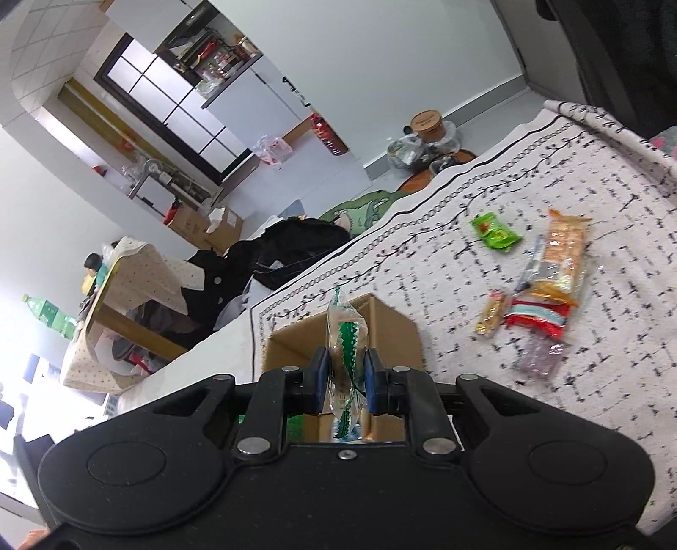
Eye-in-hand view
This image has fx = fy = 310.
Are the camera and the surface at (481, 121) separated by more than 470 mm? yep
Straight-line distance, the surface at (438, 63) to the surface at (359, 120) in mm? 431 mm
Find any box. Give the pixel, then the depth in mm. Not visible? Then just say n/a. (381, 330), 272 mm
